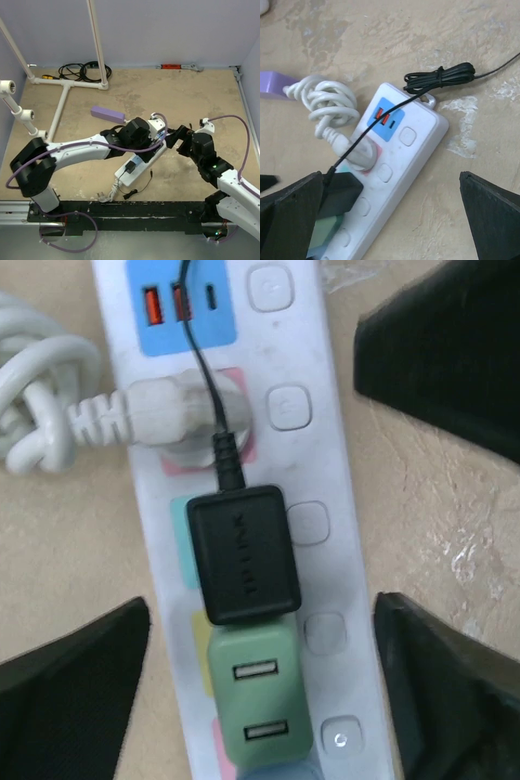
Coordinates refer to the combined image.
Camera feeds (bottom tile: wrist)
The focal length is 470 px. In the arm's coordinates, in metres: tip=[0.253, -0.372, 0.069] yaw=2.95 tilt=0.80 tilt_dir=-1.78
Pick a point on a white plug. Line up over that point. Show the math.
White plug: pixel (176, 411)
Where the gripper would land: (269, 600)
Gap right in the picture ≈ -0.027 m
Gap up in the picture ≈ 0.057 m
Picture right, in the arm's axes = (cos(yaw), sin(yaw)) = (cos(2.95), sin(2.95)) = (-0.982, 0.190)
Picture up, in the arm's axes = (-sin(yaw), cos(yaw)) = (-0.190, -0.982)
Move = gap right * picture right + gap up * picture up = -0.027 * (-0.982, 0.190) + 0.057 * (-0.190, -0.982) = (0.016, -0.061) m
New position = tip + move = (0.253, -0.372) + (0.016, -0.061) = (0.269, -0.433) m
Length of the move = sqrt(0.016^2 + (-0.061)^2) = 0.063 m
Lined up before the move (within 0.02 m)? 0.063 >= 0.02, so no
